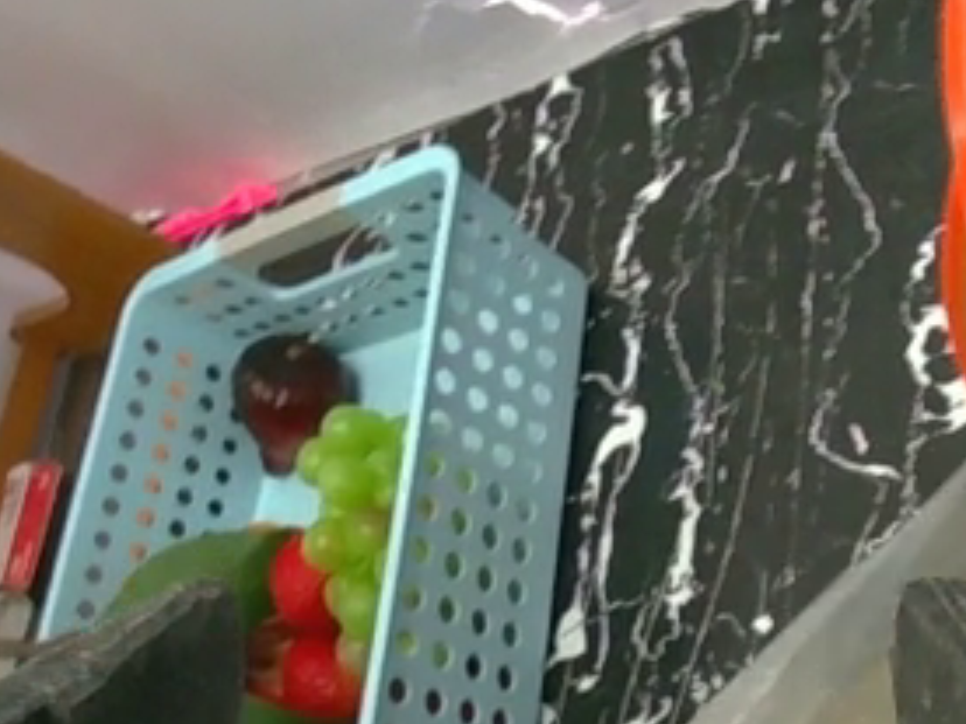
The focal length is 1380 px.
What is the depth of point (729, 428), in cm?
46.5
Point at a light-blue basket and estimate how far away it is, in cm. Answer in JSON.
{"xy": [449, 313], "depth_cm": 46.0}
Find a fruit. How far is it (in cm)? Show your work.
Location: (295, 578)
Edges: (290, 539), (306, 632)
Size in pixels = sqrt((306 - 290)**2 + (632 - 539)**2) = 94 px
Physical size ~ 3.2 cm
Depth = focal length * physical size / size in pixels = 1380 * 3.2 / 94 = 47.0 cm
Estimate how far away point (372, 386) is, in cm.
59.6
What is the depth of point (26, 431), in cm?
77.1
